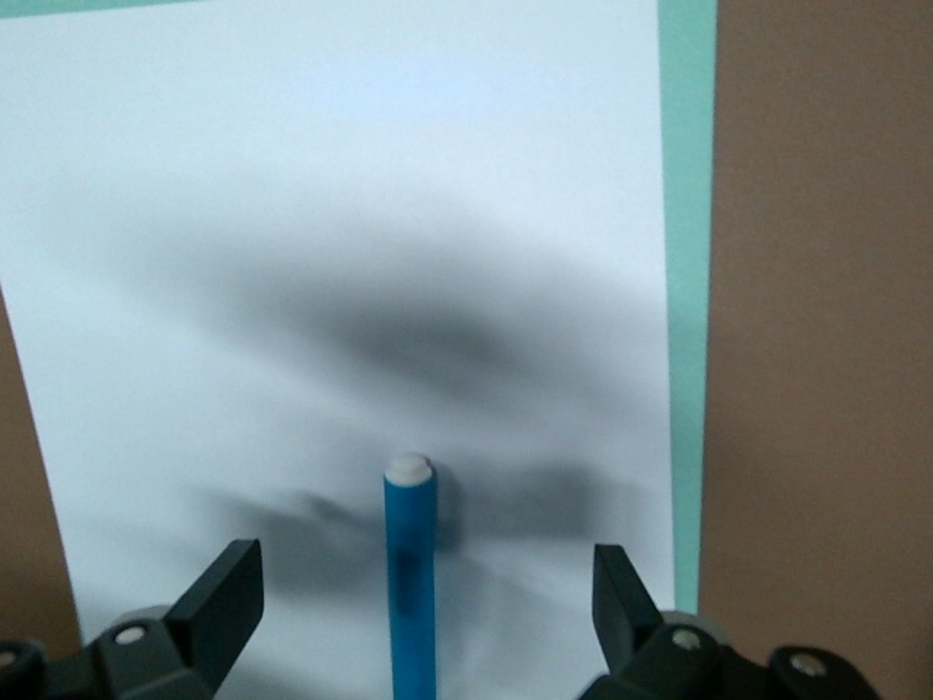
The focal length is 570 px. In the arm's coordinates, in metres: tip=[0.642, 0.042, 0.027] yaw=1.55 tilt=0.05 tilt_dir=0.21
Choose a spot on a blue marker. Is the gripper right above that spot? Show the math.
Blue marker: pixel (410, 480)
Going straight down, the gripper lands at: (435, 526)
Error right in the picture: about -0.008 m
Error up in the picture: about 0.016 m
Picture right, in the arm's axes = (cos(yaw), sin(yaw)) = (cos(1.55), sin(1.55)) = (0.021, 1.000)
Picture up, in the arm's axes = (-sin(yaw), cos(yaw)) = (-1.000, 0.021)
Move = error right * picture right + error up * picture up = -0.008 * (0.021, 1.000) + 0.016 * (-1.000, 0.021) = (-0.016, -0.008) m
New position = tip + move = (0.642, 0.042) + (-0.016, -0.008) = (0.626, 0.034) m
Distance to move = sqrt((-0.016)^2 + (-0.008)^2) = 0.018 m
Lined up (within 0.02 m)? 0.018 < 0.02, so yes
